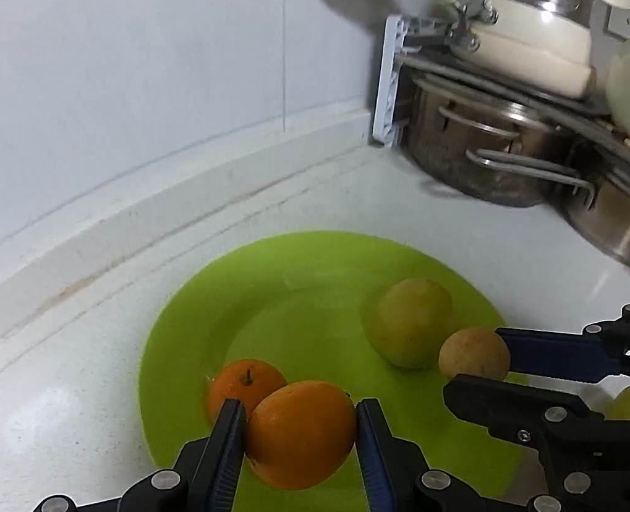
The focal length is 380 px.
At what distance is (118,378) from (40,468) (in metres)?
0.075

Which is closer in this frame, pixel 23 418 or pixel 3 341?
pixel 23 418

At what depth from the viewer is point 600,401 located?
0.196 metres

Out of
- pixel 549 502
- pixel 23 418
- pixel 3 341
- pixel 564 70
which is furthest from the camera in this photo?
pixel 564 70

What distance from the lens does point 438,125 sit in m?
0.359

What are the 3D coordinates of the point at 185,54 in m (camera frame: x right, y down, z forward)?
(-0.094, -0.156, 0.247)

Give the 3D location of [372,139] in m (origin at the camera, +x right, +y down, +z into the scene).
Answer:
(0.071, -0.147, 0.456)

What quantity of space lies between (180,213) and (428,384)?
0.756ft

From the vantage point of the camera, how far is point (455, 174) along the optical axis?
37.5cm

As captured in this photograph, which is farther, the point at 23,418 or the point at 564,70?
the point at 564,70

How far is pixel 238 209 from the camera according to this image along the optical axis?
1.095 feet

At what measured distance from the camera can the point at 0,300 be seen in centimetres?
19.9

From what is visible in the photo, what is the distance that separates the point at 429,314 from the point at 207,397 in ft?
0.390

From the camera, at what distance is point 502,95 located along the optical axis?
30.6 centimetres

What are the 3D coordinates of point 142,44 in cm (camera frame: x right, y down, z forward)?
(-11.7, -15.3, 21.8)

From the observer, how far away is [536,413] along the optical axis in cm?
9.5

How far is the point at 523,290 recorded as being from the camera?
275 millimetres

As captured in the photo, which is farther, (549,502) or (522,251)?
(522,251)

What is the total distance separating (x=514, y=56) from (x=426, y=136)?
0.441ft

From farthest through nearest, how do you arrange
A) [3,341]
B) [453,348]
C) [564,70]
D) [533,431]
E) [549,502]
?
[564,70] → [3,341] → [453,348] → [533,431] → [549,502]

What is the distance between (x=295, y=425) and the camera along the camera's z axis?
98 mm

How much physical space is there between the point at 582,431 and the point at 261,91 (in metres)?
0.335
